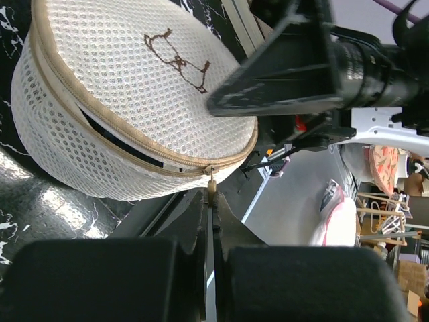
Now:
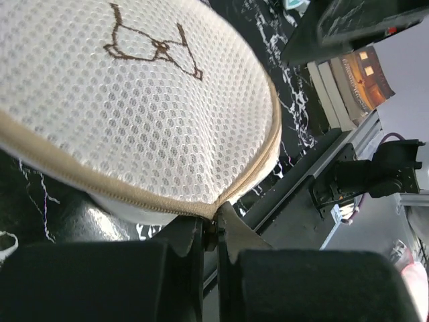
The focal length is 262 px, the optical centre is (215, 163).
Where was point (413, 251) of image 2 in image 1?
[346, 185]
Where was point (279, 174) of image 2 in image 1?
hidden
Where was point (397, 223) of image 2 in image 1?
[330, 162]
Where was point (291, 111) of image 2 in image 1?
hidden
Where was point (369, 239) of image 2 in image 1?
[302, 185]
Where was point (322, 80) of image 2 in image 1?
[237, 9]
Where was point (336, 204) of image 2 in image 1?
[264, 159]
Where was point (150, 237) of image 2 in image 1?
on the gripper
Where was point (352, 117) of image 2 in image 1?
hidden
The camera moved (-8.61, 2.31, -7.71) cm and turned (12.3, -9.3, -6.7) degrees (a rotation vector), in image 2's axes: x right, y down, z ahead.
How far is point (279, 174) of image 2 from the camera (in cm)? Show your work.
In image 1: hidden, so can't triangulate
Depth ~ 43.3 cm
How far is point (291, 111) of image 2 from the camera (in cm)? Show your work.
In image 1: hidden, so can't triangulate
Depth ~ 47.0 cm
